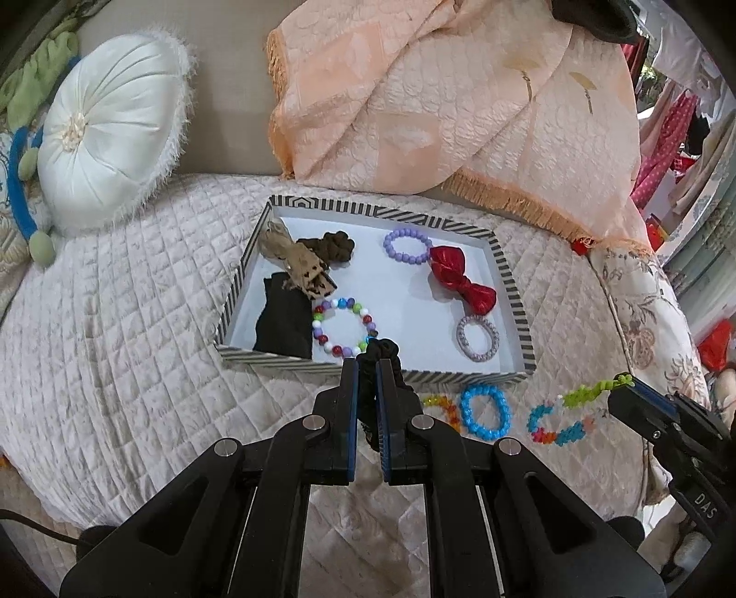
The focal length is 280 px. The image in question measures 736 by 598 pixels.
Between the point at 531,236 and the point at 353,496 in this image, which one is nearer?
the point at 353,496

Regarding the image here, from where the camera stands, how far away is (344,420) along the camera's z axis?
0.263 ft

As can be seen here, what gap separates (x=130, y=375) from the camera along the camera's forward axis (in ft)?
0.712

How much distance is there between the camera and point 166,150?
305 millimetres

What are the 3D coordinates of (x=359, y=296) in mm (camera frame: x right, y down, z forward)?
(-6, -7, 320)

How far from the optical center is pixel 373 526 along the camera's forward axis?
0.603 ft

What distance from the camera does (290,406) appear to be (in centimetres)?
24.0

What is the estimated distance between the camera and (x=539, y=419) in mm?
263

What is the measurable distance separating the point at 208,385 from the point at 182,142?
35.9 centimetres

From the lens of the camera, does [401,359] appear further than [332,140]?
No

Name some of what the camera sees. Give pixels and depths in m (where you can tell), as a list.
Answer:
- white round cushion (111, 134)
- striped tray (382, 213): 0.373 m
- blue bead bracelet (485, 410)
- peach fringed throw (437, 106): 0.343 m
- red bow (462, 278): 0.328 m
- mixed-bead bracelet (343, 329)

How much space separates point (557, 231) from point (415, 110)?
1.293 ft

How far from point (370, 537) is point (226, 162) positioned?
0.604 metres

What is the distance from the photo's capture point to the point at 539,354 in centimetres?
31.7

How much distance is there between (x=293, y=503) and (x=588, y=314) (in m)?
0.526

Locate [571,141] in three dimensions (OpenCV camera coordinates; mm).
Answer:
(371, -287, 347)

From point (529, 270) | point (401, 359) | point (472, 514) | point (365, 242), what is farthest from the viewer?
point (529, 270)

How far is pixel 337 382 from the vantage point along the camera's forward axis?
0.262 metres
